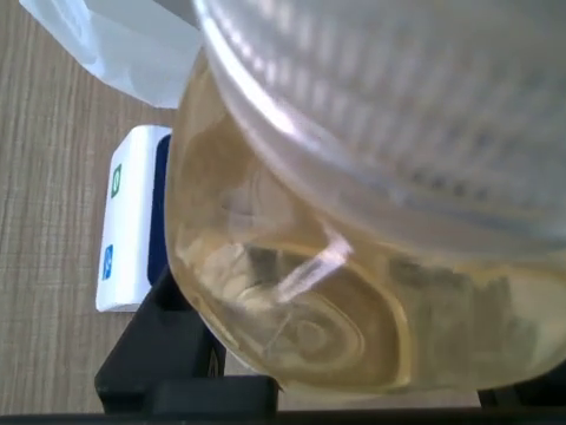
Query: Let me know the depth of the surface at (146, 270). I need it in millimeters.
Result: 180
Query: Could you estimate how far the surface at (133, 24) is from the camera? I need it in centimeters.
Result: 17.4
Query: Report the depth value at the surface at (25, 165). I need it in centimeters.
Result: 21.8
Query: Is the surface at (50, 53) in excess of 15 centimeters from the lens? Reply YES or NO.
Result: YES
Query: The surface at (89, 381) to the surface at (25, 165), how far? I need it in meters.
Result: 0.123
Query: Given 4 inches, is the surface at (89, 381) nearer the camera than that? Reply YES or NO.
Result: NO
